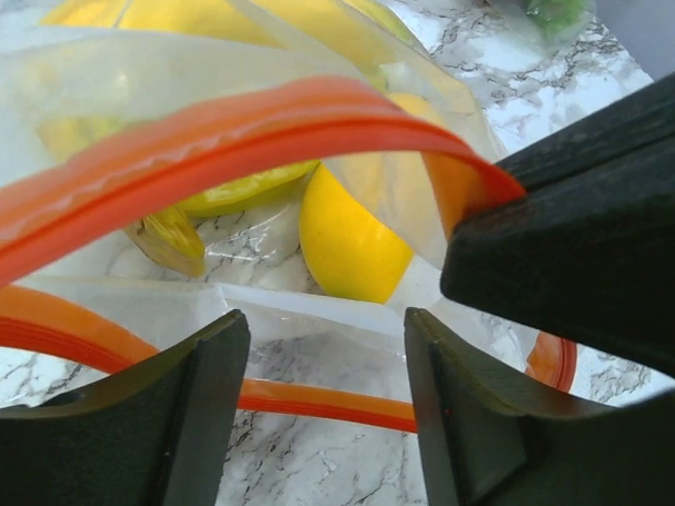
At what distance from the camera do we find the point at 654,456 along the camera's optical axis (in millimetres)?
36

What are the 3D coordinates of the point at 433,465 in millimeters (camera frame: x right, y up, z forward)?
(24, -54, 109)

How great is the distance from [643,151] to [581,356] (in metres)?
0.28

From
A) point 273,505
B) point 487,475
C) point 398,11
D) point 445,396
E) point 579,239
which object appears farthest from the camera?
point 398,11

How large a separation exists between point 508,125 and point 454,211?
30.7cm

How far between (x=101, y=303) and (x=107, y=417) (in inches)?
5.64

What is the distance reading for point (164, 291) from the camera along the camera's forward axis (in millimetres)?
201

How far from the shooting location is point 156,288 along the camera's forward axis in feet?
0.66

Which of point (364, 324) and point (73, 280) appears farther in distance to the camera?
point (364, 324)

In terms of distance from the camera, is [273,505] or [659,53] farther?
[659,53]

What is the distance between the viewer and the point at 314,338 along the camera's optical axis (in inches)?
8.69

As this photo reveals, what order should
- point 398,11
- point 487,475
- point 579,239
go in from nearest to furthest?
1. point 579,239
2. point 487,475
3. point 398,11

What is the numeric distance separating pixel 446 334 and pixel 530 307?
0.07 metres

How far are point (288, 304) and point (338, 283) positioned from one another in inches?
1.08

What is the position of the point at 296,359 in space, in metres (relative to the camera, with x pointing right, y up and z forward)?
(-0.020, -0.053, 0.214)

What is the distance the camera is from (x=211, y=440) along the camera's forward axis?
0.11m

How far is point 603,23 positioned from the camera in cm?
42.5

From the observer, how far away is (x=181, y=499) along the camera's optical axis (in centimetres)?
8.9

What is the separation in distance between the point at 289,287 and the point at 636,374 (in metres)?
0.24

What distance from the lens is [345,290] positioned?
8.31 inches

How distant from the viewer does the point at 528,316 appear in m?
0.05

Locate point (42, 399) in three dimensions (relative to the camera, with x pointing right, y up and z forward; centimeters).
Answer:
(-11.9, -5.9, 17.5)

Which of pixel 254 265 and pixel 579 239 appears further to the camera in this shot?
pixel 254 265
